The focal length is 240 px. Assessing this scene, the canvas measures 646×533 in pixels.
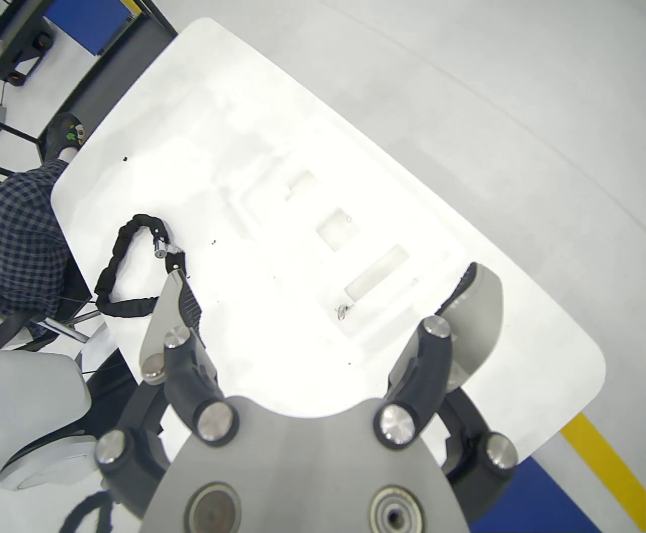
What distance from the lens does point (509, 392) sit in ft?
0.97

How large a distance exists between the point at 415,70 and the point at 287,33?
0.70 metres

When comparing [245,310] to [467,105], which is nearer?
[245,310]

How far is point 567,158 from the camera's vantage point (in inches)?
31.99

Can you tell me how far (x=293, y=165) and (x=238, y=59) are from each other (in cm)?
29.3

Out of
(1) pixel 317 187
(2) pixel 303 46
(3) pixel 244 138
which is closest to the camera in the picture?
(1) pixel 317 187

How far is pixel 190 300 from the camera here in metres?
0.11

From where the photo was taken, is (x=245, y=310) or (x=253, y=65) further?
(x=253, y=65)

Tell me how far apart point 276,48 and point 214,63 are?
0.97 metres

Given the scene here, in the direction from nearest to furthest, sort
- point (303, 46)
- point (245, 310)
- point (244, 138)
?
point (245, 310) → point (244, 138) → point (303, 46)

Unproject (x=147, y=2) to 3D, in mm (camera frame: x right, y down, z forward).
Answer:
(-535, -813, 685)

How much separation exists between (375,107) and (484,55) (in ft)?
1.69

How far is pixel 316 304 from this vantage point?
0.38 metres

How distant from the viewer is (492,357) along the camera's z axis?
0.31 metres

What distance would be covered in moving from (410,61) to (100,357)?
66.47 inches

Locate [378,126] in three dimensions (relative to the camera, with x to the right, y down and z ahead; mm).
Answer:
(270, -551, 1010)

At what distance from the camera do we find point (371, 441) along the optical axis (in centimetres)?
5.6

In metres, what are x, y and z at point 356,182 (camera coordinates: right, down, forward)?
(0.059, -0.106, 0.349)

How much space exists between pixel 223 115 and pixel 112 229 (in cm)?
33.6

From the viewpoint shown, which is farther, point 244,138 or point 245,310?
point 244,138

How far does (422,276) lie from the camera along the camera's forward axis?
31.1cm

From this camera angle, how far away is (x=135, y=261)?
47.2cm

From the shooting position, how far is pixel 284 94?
42.5 centimetres
